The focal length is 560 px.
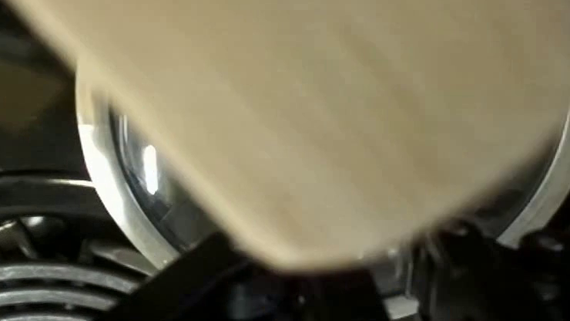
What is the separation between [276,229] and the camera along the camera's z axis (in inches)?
4.24

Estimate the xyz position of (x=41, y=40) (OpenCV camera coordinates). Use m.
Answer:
(-0.083, -0.041, 0.187)

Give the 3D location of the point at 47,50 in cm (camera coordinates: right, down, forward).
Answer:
(-8.1, -3.8, 18.9)

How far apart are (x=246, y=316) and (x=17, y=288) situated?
138 millimetres

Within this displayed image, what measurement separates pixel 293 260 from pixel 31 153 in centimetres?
13.7

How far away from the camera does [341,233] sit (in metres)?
0.111

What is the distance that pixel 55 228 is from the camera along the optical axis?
219 mm

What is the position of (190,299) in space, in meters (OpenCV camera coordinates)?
(-0.017, 0.025, 0.102)

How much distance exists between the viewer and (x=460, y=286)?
0.375ft

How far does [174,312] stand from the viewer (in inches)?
3.84

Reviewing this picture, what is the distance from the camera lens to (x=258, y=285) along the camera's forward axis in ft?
0.395

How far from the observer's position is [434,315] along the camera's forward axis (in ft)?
0.435

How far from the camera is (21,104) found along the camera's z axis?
19.7 cm

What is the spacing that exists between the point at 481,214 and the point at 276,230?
4.62 inches

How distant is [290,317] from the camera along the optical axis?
0.388 ft

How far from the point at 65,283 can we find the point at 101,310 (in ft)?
0.063
